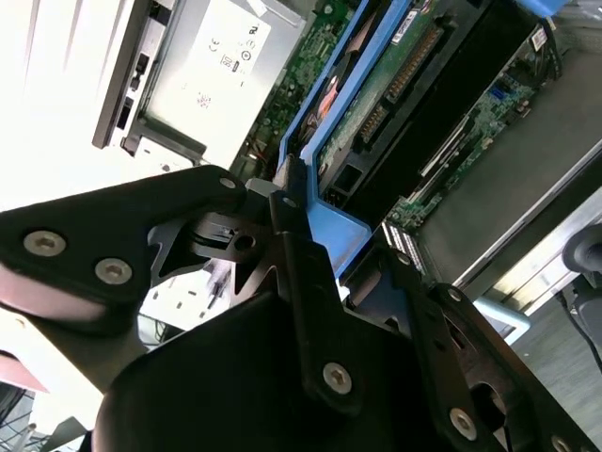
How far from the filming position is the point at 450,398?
0.245 ft

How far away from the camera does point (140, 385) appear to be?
57mm

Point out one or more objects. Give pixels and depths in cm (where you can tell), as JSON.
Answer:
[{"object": "disk", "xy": [376, 104], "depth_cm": 12.8}, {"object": "blue bracket", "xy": [308, 104]}, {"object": "grey power-supply box", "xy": [180, 85], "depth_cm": 27.3}, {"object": "green motherboard", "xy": [504, 99], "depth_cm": 40.5}, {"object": "grey case wall", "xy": [536, 206], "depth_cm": 30.6}]

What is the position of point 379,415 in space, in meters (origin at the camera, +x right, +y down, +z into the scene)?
(0.015, 0.037, 0.070)

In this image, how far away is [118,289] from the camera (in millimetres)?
68

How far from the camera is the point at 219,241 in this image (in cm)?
11.1

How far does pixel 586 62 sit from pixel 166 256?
0.435 metres

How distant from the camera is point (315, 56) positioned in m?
0.390

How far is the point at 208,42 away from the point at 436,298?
0.231 metres

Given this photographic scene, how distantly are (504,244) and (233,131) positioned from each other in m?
0.250

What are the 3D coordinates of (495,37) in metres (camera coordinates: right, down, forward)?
(0.059, -0.056, 0.111)

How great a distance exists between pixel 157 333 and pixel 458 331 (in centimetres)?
160.8

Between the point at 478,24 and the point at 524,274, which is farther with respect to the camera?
the point at 524,274

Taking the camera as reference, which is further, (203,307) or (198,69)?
(203,307)

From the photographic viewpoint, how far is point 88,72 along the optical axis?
0.419 meters

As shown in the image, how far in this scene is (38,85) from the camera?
1.402ft

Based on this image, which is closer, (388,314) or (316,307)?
(316,307)

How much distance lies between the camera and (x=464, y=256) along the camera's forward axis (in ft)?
1.182
